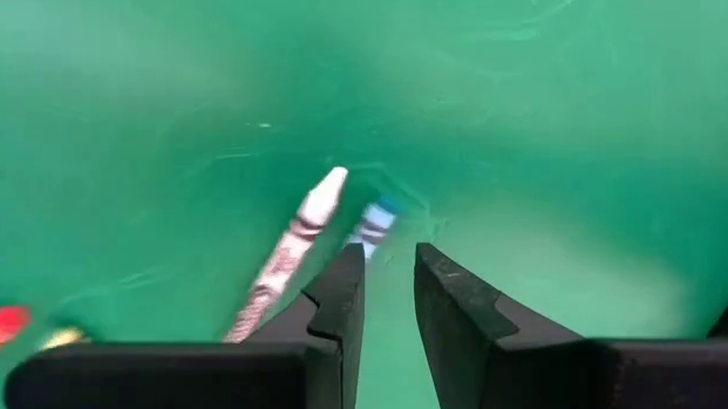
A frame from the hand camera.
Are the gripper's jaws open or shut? Partly open
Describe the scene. A dark two-fingered gripper is held over a shiny green surface. Two crayons lie near its jaws, one with a pale tip and one with a blue tip. A blurry red object and a yellowish one are partly in view at the lower left.
In this picture, how far from the camera is the white-tipped crayon at <294, 246>? Close to 12.3 cm.
which is nearer, the spot at pixel <244, 75> or the spot at pixel <385, 333> Pretty sure it's the spot at pixel <244, 75>.
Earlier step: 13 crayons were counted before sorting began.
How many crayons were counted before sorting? 13 crayons
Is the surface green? Yes, the surface is green.
